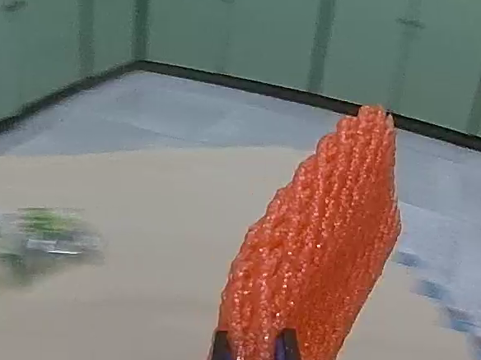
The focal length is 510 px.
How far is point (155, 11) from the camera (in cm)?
227.9
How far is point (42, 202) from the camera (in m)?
0.414
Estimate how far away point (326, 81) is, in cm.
212.8
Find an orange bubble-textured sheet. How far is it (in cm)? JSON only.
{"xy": [310, 262], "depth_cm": 14.1}
